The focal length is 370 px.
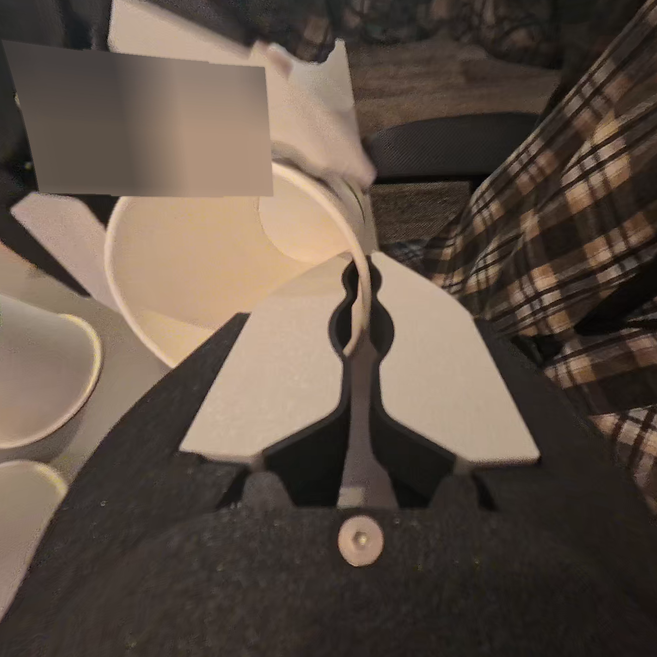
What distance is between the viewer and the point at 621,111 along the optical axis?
0.653 ft

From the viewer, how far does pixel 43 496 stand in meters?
0.243

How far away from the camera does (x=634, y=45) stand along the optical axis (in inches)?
7.47

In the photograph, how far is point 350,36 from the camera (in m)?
0.230

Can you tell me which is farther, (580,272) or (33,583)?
(580,272)

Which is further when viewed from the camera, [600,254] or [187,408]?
[600,254]

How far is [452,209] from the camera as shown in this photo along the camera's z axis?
1.136 meters

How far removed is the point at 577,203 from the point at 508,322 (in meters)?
0.099

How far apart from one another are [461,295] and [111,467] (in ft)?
1.099

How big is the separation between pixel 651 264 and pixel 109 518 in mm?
247

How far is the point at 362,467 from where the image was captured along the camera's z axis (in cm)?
24.0

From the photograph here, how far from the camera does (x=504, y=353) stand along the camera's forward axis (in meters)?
0.082

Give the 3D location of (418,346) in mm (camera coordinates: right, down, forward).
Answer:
(21, 4, 85)

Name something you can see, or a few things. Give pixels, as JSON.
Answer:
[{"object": "pale desk", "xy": [132, 345]}]

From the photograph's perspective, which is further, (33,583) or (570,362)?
(570,362)

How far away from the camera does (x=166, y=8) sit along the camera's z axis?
10.3 centimetres

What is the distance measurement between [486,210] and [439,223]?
0.841 meters

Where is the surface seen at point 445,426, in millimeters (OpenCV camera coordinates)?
(22, 18, 69)
